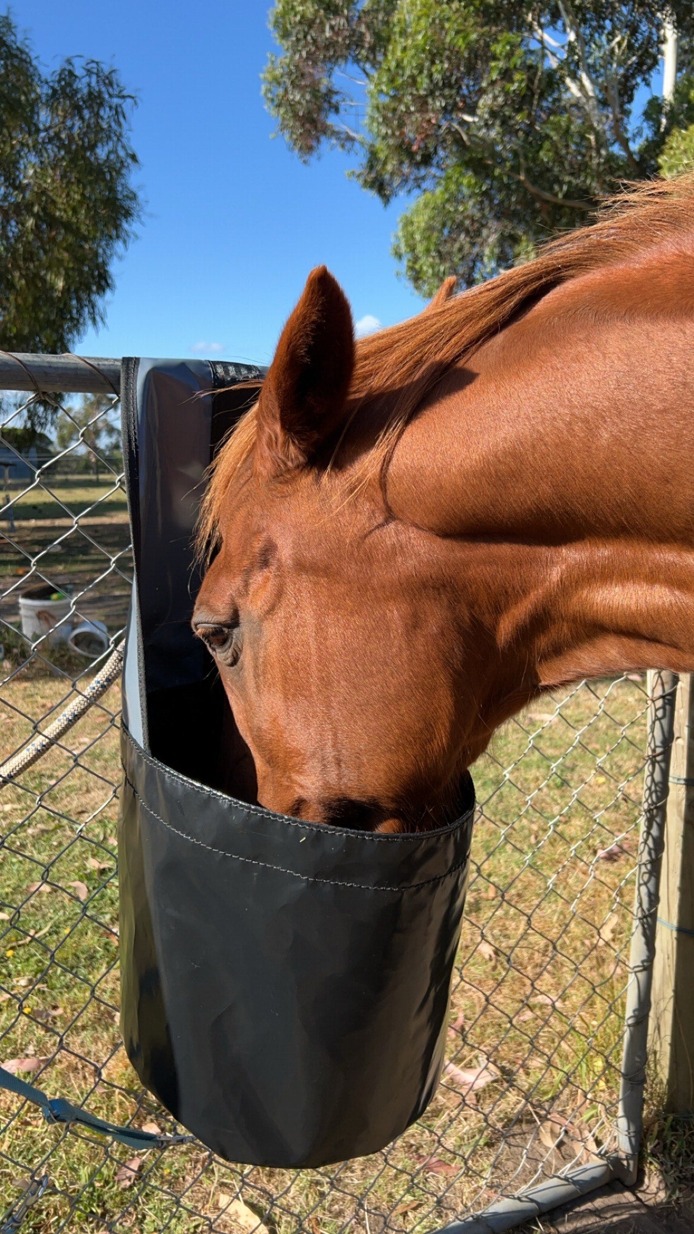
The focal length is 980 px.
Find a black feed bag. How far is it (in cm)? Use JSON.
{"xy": [242, 885], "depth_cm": 78.1}
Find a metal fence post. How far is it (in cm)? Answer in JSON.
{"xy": [645, 920], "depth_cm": 127.2}
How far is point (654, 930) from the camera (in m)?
1.279
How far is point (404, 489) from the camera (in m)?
0.878
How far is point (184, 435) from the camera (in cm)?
99.0
